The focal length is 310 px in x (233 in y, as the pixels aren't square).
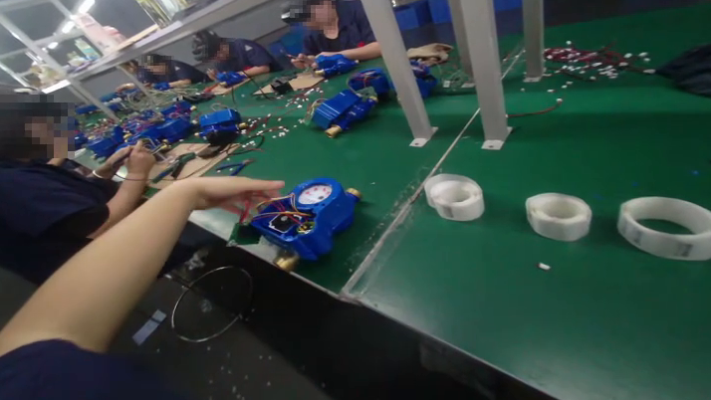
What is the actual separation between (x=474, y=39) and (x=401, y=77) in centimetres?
13.5

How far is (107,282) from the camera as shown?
10.59 inches

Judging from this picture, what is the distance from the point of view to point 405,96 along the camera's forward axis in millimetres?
559

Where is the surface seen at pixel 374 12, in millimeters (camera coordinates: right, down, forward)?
(33, -383, 418)

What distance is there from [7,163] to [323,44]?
55.03 inches

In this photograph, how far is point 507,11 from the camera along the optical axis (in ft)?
2.537

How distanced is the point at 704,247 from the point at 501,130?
31.6cm

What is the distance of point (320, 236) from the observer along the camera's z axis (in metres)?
0.433

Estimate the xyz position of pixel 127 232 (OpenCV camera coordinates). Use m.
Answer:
(-0.239, 0.047, 0.312)

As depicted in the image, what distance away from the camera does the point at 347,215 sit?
1.607 feet

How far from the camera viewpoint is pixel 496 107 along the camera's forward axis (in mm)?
525

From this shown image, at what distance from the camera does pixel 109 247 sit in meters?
0.288

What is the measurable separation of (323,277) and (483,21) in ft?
1.708

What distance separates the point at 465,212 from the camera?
1.512ft

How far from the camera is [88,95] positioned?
212.9 cm

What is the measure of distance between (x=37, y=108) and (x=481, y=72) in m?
1.066

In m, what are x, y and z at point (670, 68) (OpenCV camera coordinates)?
(0.600, -0.338, 0.621)
